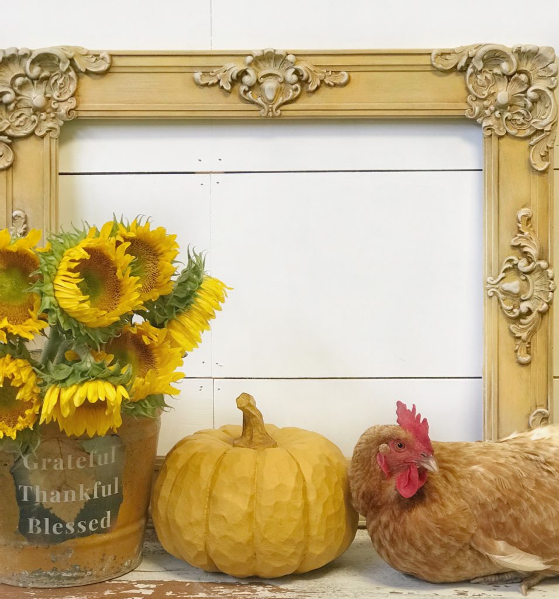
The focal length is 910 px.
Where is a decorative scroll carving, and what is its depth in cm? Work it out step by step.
Location: (524, 287)
Opposite edges: (523, 364), (525, 207)
Size in the image = √((525 - 523)² + (364 - 207)²) = 157 px
Actual size ≈ 19.4 cm
Distance = focal length · actual size / size in the image = 910 · 19.4 / 157 = 112.4 cm
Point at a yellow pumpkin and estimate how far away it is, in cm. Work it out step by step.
Location: (254, 499)
Opposite edges: (154, 495), (349, 502)
Size in the image = √((349 - 154)² + (502 - 495)²) = 195 px
Actual size ≈ 21.0 cm
Distance = focal length · actual size / size in the image = 910 · 21.0 / 195 = 98.0 cm
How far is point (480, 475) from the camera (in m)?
0.96
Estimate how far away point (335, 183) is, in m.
1.16
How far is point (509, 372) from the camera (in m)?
1.13
